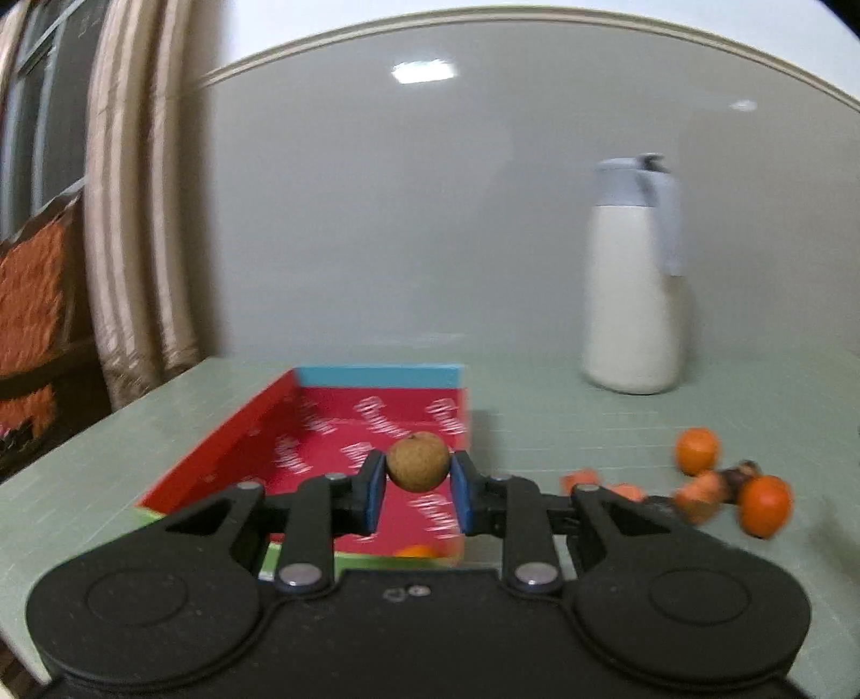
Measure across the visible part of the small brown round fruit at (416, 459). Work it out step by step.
Actual size ≈ 2.0 cm
Edge pixels: (407, 437), (430, 490)
Size in the image = √((430 - 407)² + (490 - 437)²) = 58 px
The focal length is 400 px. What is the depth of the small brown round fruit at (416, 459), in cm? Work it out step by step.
Distance = focal length · actual size / size in the image = 400 · 2.0 / 58 = 13.8 cm
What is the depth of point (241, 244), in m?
0.61
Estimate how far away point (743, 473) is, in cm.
20.2
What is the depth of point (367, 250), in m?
0.58
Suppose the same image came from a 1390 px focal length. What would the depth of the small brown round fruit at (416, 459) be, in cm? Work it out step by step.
Distance = focal length · actual size / size in the image = 1390 · 2.0 / 58 = 47.9 cm
